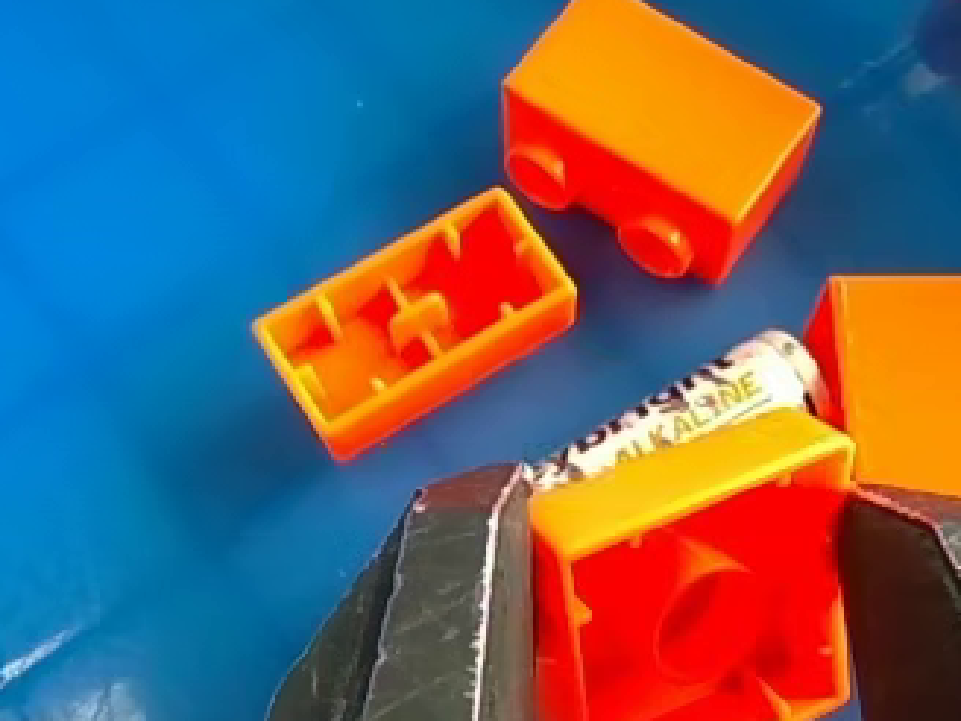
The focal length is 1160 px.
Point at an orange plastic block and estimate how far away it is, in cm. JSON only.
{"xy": [646, 124], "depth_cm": 14.6}
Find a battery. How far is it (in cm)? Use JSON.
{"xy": [769, 373], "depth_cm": 13.2}
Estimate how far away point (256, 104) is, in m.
0.171
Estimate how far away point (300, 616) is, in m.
0.148
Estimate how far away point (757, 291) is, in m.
0.161
